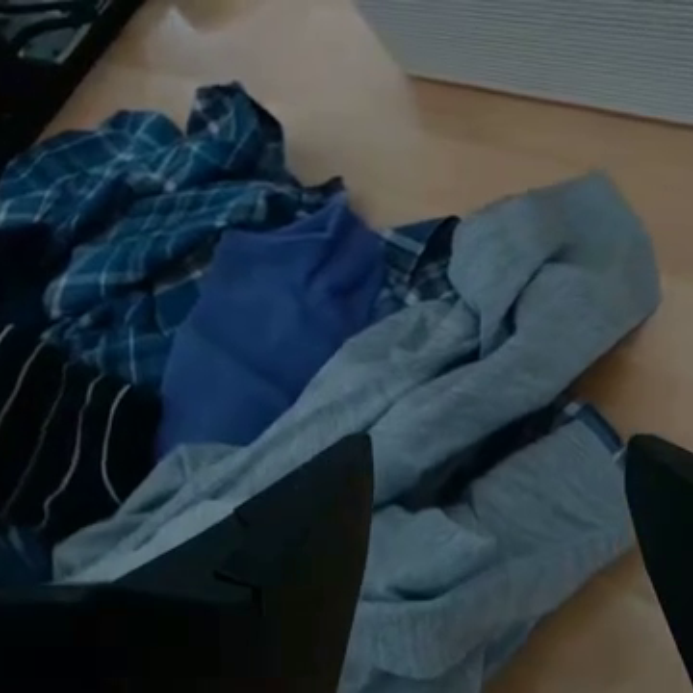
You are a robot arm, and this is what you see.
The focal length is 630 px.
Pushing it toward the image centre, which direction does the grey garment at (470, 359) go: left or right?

left

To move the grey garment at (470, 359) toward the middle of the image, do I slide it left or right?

left

